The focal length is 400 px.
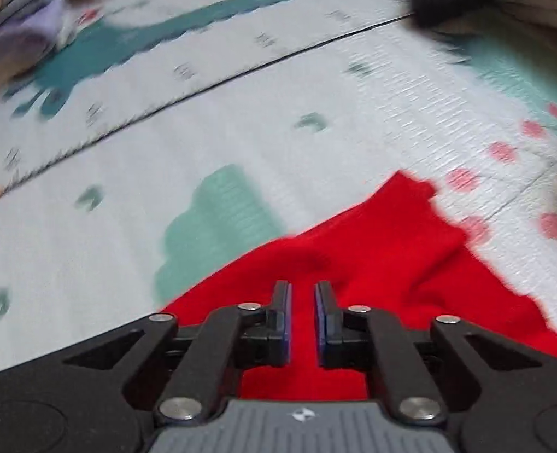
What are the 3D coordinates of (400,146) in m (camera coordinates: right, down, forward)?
(0.096, -0.062, 0.304)

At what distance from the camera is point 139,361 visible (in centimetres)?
7.0

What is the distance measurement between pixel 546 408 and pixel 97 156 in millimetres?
360

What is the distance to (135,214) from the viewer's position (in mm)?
291

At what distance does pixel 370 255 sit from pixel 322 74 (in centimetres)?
21.1

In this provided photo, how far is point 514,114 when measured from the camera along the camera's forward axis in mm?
316

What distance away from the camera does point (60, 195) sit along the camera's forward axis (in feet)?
1.018

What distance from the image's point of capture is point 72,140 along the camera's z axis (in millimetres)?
351

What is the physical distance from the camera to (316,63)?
0.381 meters

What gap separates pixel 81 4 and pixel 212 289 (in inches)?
24.74

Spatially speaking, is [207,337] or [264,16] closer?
[207,337]

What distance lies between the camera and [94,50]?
17.94 inches

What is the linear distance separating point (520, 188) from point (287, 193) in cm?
17.8

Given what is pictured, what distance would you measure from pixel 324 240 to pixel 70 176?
0.757 feet

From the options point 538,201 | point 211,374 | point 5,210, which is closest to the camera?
point 211,374

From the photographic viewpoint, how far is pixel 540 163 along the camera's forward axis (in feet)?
0.920

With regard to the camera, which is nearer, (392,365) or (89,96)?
(392,365)

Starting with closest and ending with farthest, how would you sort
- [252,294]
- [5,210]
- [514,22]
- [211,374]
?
[211,374] → [252,294] → [5,210] → [514,22]

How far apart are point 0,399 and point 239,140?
0.962 ft

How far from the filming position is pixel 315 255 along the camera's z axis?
0.226 m

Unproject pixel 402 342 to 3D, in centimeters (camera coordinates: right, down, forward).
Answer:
(2.6, 2.5, 8.2)

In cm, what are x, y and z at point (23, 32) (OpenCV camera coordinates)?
(-32.5, -23.4, 39.6)
